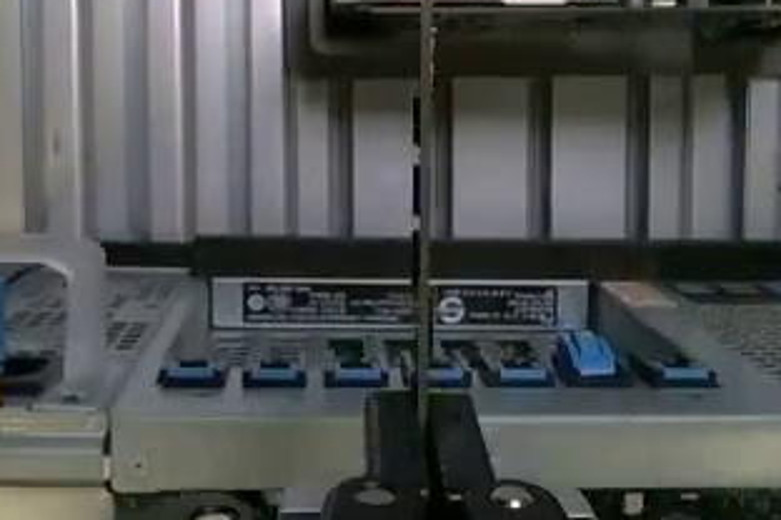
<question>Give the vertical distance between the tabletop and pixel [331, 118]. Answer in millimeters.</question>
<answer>approximately 0 mm</answer>
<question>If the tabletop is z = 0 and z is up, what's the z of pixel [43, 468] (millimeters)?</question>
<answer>approximately 168 mm</answer>
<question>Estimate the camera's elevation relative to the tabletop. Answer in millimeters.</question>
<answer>approximately 385 mm</answer>
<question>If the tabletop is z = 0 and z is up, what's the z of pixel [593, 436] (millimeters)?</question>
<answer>approximately 170 mm</answer>
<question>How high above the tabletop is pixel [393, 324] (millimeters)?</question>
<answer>approximately 17 mm</answer>
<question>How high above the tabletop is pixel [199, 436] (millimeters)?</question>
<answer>approximately 169 mm</answer>
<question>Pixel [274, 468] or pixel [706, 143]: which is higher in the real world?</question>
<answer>pixel [274, 468]</answer>
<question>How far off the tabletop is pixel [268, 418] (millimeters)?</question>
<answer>approximately 169 mm</answer>
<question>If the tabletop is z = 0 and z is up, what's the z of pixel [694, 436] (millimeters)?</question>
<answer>approximately 170 mm</answer>
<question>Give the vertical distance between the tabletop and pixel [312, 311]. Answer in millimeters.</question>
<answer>approximately 15 mm</answer>
